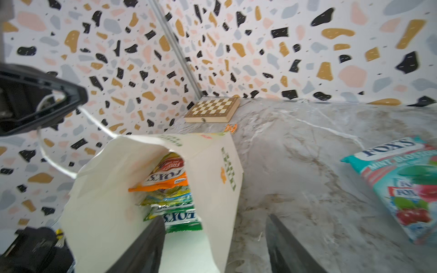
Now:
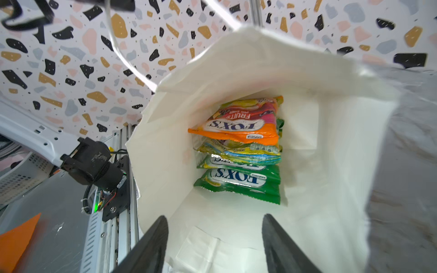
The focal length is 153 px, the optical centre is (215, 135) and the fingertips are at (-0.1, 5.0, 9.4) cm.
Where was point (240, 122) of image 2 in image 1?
[171, 171]
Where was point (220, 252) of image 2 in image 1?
out of view
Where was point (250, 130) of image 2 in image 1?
[177, 176]
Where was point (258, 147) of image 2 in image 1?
[187, 187]
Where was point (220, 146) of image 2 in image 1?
[160, 195]
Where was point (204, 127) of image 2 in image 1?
[143, 184]
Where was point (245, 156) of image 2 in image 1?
[178, 198]
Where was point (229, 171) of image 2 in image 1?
[173, 214]
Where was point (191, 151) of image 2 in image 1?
[134, 207]
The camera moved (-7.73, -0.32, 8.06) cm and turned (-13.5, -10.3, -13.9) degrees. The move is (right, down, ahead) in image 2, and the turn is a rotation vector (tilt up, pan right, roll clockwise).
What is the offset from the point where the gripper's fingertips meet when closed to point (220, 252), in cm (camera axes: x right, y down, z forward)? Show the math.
Same point in image 1: out of view, so can't triangulate
Depth ≈ 18.5 cm
Right of the camera ≈ 0.7 cm
Down from the camera ≈ 13.3 cm
Offset = (right, down, depth) - fingertips = (0.7, 13.3, 18.5) - (-0.1, 5.0, 9.4) = (0.8, 8.3, 9.1) cm
If I closed now, would that point be between the fingertips? no
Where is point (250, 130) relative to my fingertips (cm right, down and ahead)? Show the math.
Same point in image 1: (177, 176)
Lens distortion: small
Corrected for the turn = (177, 176) rotated by (13.5, 10.3, 13.9) degrees = (202, 132)
Shift in x = 202 - 250 = -48 px
Pixels from centre = 202 - 215 = -13 px
Depth = (focal length · move right - pixels from centre · move ahead) / shift = (153 · (-7.73) - (-13) · 8.06) / (-48) = (-1182.69 - (-104.78)) / (-48) = -1077.91 / (-48) = 22.5 cm
Right of the camera ≈ 5.3 cm
Down from the camera ≈ -0.6 cm
Offset = (right, down, depth) - fingertips = (5.3, -0.6, 22.5) - (-0.1, 5.0, 9.4) = (5.4, -5.6, 13.1) cm
If I closed now, would that point be between the fingertips? no
